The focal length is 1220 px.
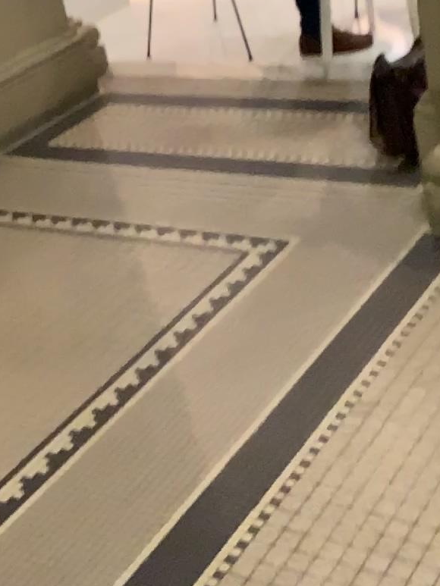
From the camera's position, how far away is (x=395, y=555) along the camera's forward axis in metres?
2.17

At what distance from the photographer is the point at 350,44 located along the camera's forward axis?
438cm

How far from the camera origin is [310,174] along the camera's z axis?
3.65 m

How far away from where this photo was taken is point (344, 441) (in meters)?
2.47

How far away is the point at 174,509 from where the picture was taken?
94.2 inches

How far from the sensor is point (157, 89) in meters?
4.57

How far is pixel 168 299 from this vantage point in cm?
312

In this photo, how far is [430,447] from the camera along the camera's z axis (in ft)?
7.88

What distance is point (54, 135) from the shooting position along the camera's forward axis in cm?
441

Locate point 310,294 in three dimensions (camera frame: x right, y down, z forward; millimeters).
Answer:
(224, 2, 3017)
